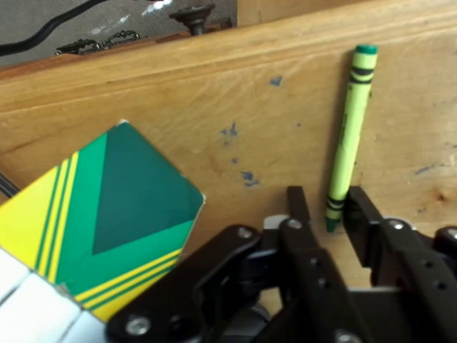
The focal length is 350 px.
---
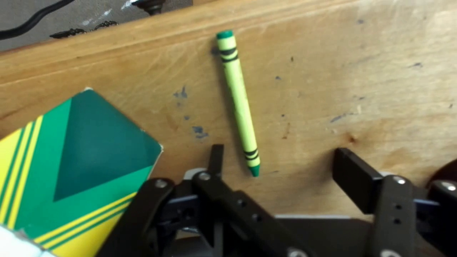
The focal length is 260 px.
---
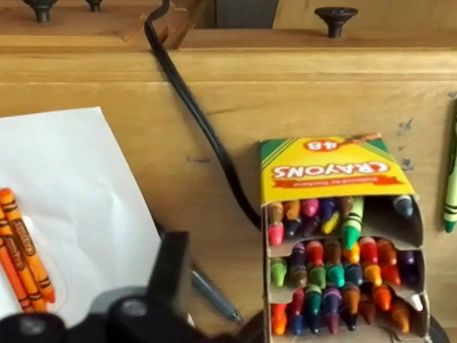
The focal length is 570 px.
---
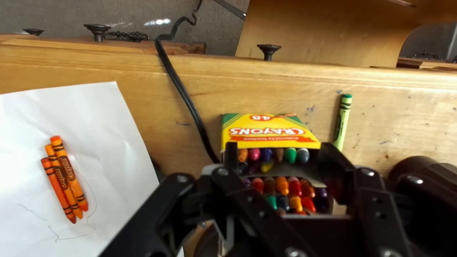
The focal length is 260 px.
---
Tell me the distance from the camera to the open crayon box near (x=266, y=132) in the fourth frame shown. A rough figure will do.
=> 21 centimeters
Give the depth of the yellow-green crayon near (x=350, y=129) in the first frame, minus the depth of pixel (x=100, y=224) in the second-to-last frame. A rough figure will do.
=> -22 centimeters
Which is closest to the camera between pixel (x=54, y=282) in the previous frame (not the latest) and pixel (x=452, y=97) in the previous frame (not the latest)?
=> pixel (x=452, y=97) in the previous frame (not the latest)
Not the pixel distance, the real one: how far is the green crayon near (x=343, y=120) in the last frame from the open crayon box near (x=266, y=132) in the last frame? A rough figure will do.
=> 10 centimeters
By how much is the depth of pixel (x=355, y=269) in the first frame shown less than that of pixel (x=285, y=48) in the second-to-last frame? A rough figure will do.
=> 16 centimeters
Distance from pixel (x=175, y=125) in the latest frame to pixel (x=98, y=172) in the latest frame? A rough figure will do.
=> 10 centimeters
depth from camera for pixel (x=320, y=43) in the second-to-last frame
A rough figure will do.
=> 37 centimeters
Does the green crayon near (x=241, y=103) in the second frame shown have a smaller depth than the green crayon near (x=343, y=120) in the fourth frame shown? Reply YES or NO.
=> YES
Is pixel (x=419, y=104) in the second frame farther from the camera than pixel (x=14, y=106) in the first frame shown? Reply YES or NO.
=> NO
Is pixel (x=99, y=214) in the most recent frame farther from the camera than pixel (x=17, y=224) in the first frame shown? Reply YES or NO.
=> YES
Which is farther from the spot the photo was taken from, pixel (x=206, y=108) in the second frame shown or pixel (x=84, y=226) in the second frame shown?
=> pixel (x=206, y=108) in the second frame shown
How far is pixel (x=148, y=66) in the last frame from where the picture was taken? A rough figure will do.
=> 25 centimeters
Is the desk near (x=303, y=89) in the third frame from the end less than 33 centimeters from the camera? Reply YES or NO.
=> YES
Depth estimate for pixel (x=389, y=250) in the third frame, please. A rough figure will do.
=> 26 centimeters
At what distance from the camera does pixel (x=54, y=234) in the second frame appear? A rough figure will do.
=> 9 centimeters
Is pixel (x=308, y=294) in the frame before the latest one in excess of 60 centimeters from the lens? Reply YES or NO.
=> NO
